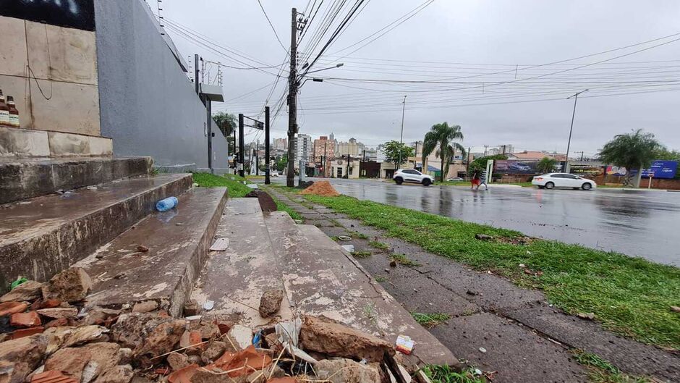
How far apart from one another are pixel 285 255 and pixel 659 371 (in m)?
2.39

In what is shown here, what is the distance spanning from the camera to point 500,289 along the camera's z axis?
7.59 ft

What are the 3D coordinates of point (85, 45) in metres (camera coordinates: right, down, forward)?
(-3.05, -1.75, 3.33)

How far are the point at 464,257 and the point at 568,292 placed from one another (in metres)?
0.99

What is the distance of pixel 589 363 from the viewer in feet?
4.67

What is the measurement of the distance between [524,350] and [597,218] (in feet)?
24.2

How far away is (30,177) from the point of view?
186cm

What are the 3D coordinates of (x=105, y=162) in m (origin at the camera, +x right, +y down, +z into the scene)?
(-2.38, -0.29, 2.82)

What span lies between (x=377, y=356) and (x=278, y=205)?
552 cm

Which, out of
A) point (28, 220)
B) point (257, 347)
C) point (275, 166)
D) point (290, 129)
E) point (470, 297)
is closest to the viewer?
point (257, 347)

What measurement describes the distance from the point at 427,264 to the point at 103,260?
263 cm

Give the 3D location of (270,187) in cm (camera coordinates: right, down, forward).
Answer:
(-333, -17, 1323)

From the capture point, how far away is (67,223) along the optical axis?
4.30ft

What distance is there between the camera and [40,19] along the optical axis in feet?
10.2

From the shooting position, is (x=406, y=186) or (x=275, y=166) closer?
(x=406, y=186)

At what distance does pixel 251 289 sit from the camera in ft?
5.17

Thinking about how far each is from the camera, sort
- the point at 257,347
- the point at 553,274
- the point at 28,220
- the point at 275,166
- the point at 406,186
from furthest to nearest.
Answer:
the point at 275,166
the point at 406,186
the point at 553,274
the point at 28,220
the point at 257,347

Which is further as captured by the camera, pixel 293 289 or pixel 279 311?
pixel 293 289

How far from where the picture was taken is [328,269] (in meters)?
2.21

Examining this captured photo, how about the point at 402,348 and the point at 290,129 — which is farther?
the point at 290,129

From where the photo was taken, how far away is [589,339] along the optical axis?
1.63 m

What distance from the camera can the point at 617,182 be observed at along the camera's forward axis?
1272 inches

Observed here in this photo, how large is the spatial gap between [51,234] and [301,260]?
1.56 metres
